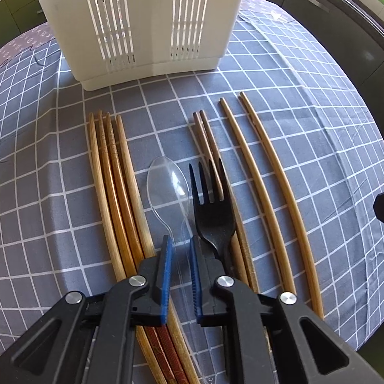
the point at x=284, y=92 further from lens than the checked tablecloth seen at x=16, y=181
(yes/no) Yes
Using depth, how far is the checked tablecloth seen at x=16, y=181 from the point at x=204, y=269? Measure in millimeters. 165 millimeters
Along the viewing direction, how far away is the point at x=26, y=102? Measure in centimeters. The depth is 14.4 centimeters.
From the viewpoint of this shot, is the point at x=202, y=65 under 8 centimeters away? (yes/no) No
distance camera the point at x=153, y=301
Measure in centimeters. Roughly 6.8 centimeters from the viewpoint.
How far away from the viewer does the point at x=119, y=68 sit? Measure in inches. Close to 5.4 inches.
